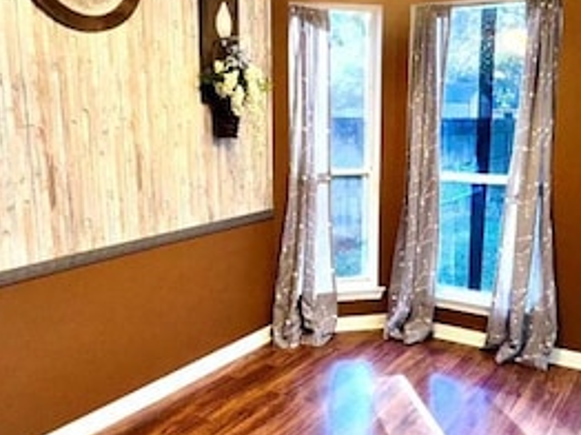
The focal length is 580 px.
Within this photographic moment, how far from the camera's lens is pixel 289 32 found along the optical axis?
3.47m

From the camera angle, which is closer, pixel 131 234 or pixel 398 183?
pixel 131 234

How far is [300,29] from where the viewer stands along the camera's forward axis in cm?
346

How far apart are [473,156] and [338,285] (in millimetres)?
1200

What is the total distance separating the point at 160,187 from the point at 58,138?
0.58m

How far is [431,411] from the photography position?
2.83 meters

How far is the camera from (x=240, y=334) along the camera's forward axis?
11.6 feet

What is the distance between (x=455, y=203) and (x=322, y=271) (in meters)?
0.95

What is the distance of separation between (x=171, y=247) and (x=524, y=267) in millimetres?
1957

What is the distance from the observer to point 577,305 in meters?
3.17

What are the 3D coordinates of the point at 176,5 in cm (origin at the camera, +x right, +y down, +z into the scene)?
(-54, -103, 289)

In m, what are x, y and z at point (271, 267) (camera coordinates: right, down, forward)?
(-0.09, 0.31, 3.67)

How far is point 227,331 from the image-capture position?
3.43 meters

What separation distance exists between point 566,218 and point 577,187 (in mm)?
183

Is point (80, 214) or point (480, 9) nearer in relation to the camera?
point (80, 214)

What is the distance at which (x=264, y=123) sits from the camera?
3.50m

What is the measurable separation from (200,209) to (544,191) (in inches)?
74.5

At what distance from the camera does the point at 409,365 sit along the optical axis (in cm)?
336

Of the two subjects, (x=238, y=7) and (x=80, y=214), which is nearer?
(x=80, y=214)

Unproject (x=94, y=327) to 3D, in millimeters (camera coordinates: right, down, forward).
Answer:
(-859, 490, 2701)

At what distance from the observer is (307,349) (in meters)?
3.63

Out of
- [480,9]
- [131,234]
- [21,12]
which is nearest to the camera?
[21,12]

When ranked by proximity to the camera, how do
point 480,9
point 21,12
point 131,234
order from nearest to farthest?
point 21,12 → point 131,234 → point 480,9
